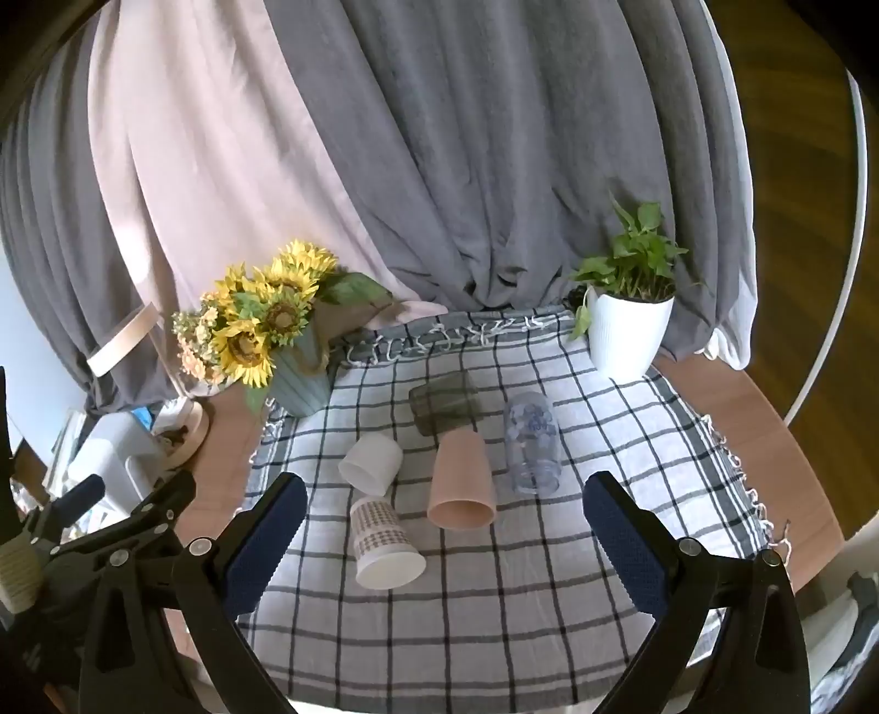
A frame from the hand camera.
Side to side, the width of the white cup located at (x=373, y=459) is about 6.5 cm.
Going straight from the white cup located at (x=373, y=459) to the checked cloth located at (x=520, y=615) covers 24.9 cm.
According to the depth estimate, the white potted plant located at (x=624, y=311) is 41.3 cm from the camera.
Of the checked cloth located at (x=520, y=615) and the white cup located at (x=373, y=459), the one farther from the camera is the white cup.
